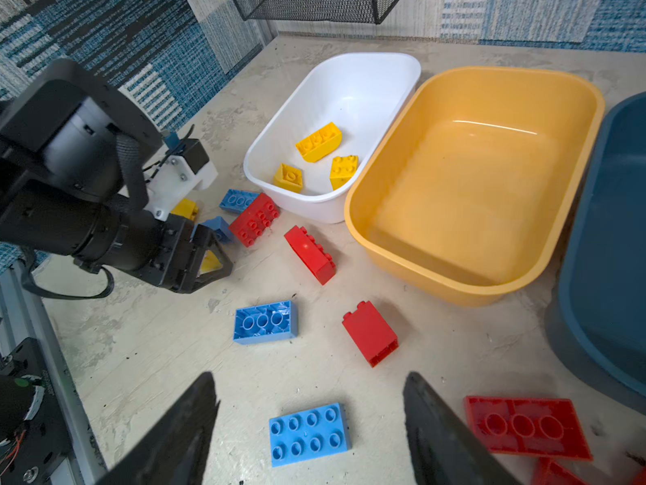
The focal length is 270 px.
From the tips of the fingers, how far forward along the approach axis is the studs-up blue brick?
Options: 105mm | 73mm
73mm
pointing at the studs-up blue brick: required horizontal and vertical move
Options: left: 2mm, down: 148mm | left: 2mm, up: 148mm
left: 2mm, down: 148mm
